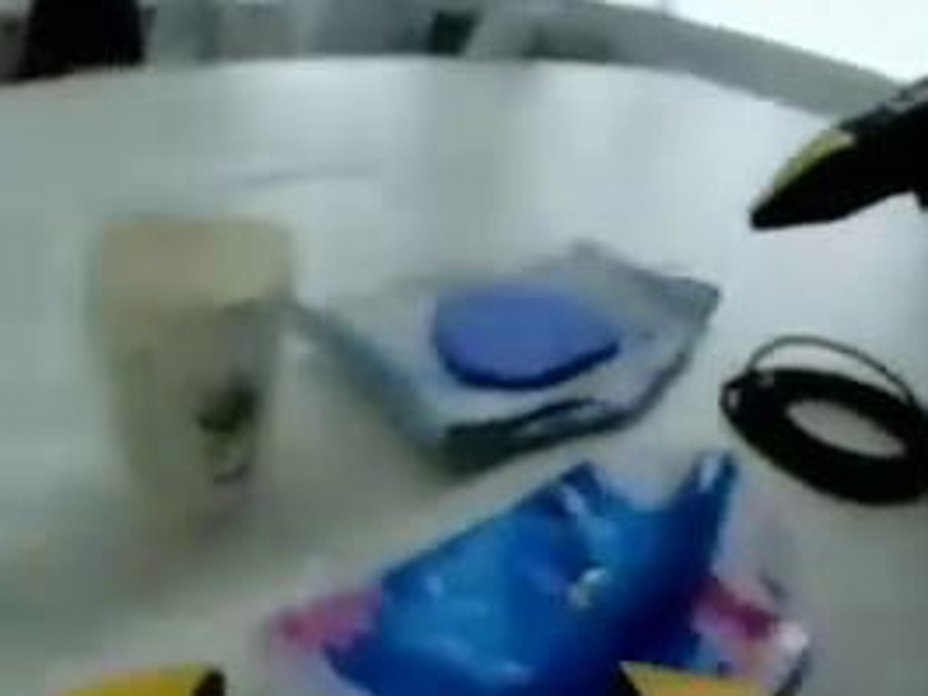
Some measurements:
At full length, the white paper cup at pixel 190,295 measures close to 94mm.
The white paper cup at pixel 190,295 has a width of 50mm.
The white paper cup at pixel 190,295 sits 192mm from the camera.
